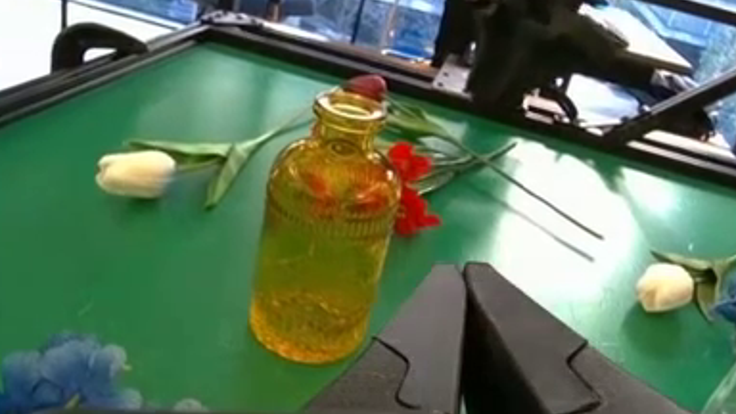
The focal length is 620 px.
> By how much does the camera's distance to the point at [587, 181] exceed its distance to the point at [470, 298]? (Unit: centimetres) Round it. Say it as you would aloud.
Fifty-seven centimetres
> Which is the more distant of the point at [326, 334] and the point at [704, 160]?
The point at [704, 160]
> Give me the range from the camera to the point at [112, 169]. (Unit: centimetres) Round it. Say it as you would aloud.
Forty-one centimetres
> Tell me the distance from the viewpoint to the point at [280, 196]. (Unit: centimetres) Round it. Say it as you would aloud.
Thirty centimetres
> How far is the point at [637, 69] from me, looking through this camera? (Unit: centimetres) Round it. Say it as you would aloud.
One hundred five centimetres
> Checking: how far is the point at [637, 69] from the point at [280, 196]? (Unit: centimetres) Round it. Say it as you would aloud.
Ninety-four centimetres
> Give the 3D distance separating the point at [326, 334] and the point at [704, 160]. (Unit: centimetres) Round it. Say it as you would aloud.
Sixty-six centimetres
